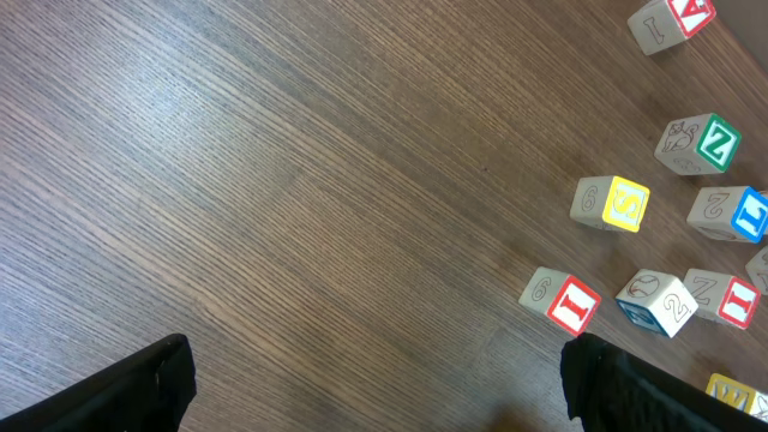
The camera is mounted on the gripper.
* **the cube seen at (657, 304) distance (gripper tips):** 23.9 centimeters.
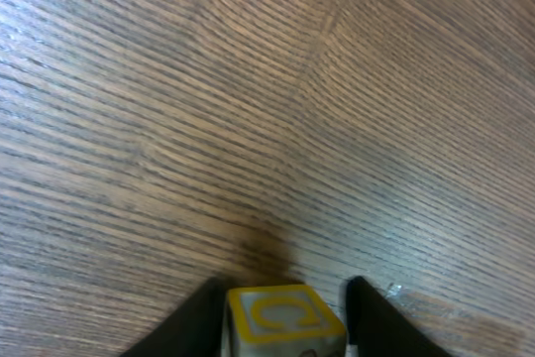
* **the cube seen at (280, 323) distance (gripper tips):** 1.2 centimeters.
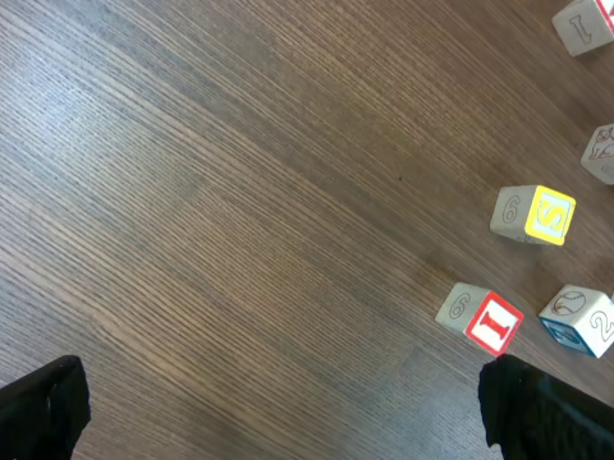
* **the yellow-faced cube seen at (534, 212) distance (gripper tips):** 20.7 centimeters.
